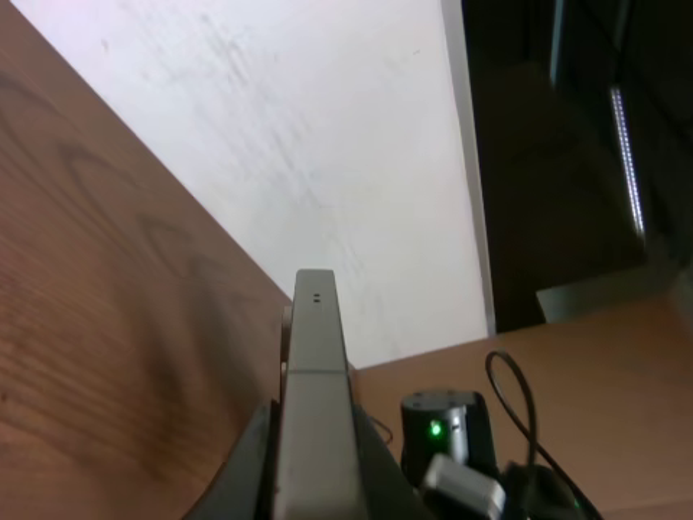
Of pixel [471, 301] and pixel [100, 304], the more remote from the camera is pixel [471, 301].
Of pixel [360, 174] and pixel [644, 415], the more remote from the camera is pixel [644, 415].
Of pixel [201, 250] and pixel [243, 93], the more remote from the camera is pixel [201, 250].
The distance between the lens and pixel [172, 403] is 46 cm.
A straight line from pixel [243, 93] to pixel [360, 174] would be 20 cm long.
